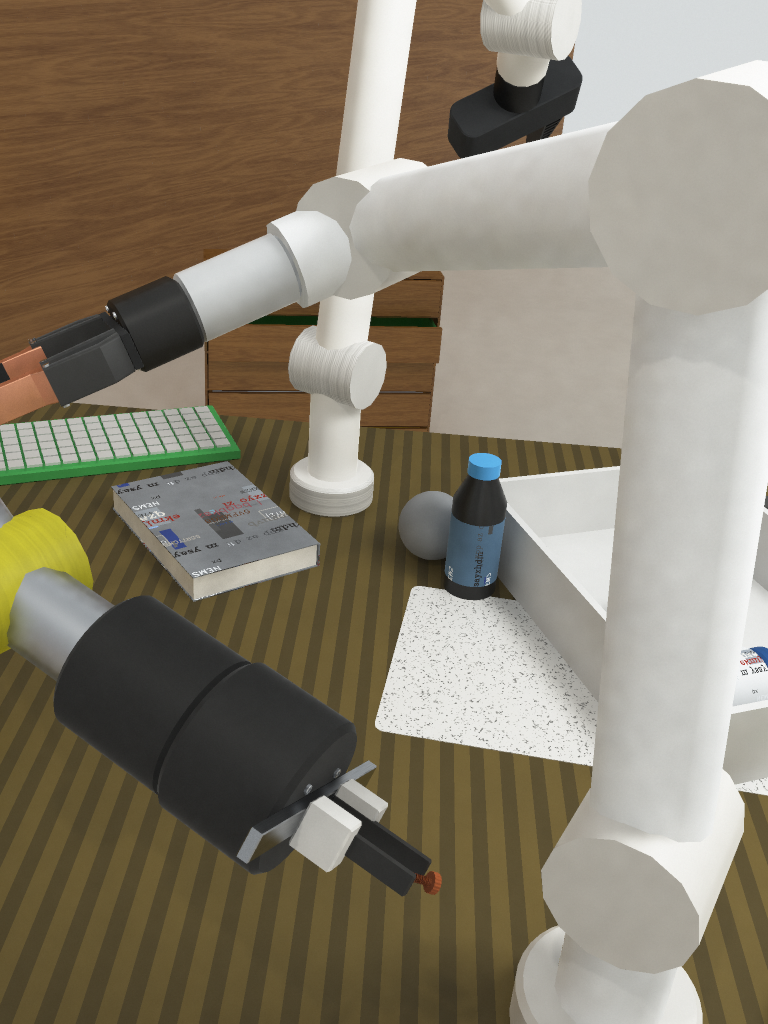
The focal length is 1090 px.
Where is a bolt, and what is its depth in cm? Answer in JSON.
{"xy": [429, 882], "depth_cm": 48.0}
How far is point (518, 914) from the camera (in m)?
0.71
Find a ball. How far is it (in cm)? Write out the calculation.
Location: (426, 524)
Edge pixels: (420, 557), (428, 491)
Size in pixels = sqrt((428 - 420)**2 + (557 - 491)**2) = 66 px
Physical size ~ 6.6 cm
Distance from the camera = focal length * physical size / size in pixels = 1090 * 6.6 / 66 = 109.0 cm
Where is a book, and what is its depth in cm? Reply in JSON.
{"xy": [214, 529], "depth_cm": 106.5}
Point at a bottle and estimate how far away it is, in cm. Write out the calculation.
Location: (476, 530)
Edge pixels: (467, 599), (485, 453)
Size in pixels = sqrt((485 - 467)**2 + (599 - 453)**2) = 147 px
Physical size ~ 14.2 cm
Distance from the camera = focal length * physical size / size in pixels = 1090 * 14.2 / 147 = 105.3 cm
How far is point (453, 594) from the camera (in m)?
1.04
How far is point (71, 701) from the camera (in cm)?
50.0
